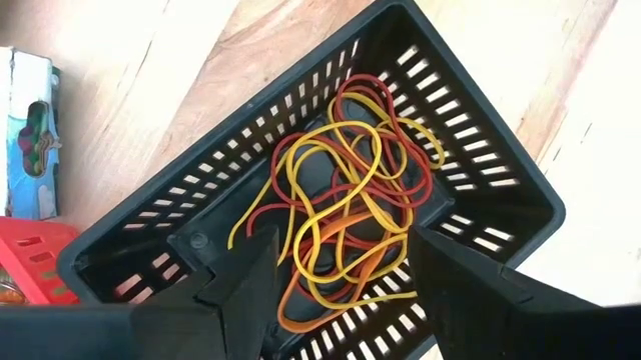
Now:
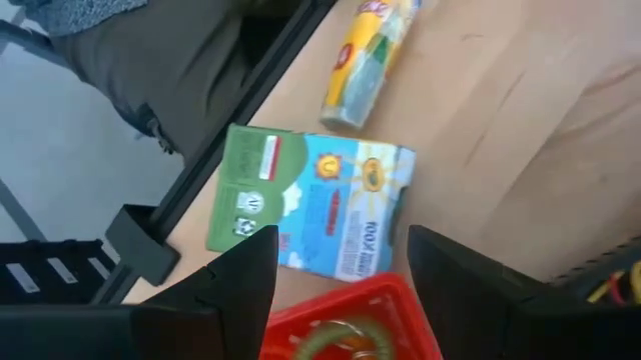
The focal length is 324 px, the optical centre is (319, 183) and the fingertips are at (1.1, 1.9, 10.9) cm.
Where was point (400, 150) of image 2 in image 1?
[14, 55]
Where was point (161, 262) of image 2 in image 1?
out of view
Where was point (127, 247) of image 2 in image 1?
out of view
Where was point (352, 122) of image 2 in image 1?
out of view
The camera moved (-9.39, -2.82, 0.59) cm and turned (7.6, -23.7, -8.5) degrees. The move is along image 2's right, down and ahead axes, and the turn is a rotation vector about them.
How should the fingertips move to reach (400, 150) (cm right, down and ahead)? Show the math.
Match in image 1: (14, 55)
Lens distortion: small
Corrected for the turn = (14, 55) rotated by (-7.6, 23.7, 8.5) degrees = (223, 101)
Parallax in x = 223 − 400 = -177 px
Pixels from centre = 223 − 319 = -96 px
Depth = (focal length × move right − pixels from centre × move ahead) ÷ parallax = (324 × (-9.39) − (-96) × 0.59) ÷ (-177) = (-3042.36 − (-56.64)) ÷ (-177) = -2985.72 ÷ (-177) = 16.9 cm
Right of the camera = (x − centre x) × depth ÷ focal length = (400 − 319) × 16.9 ÷ 324 = 4.2 cm
Down from the camera = (y − centre y) × depth ÷ focal length = (150 − 183) × 16.9 ÷ 324 = -1.7 cm
Offset = (right, down, depth) − fingertips = (4.2, -1.7, 16.9) − (1.1, 1.9, 10.9) = (3.1, -3.6, 6.0) cm
If I closed now, would that point be between the fingertips? no
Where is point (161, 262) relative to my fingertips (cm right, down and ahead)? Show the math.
Match in image 1: out of view, so can't triangulate
Depth by eye ≈ 22.1 cm
Right of the camera = (x − centre x) × depth ÷ focal length = (161 − 319) × 22.1 ÷ 324 = -10.8 cm
Down from the camera = (y − centre y) × depth ÷ focal length = (262 − 183) × 22.1 ÷ 324 = 5.4 cm
Offset = (right, down, depth) − fingertips = (-10.8, 5.4, 22.1) − (1.1, 1.9, 10.9) = (-11.9, 3.5, 11.2) cm
If I closed now, would that point be between the fingertips? no
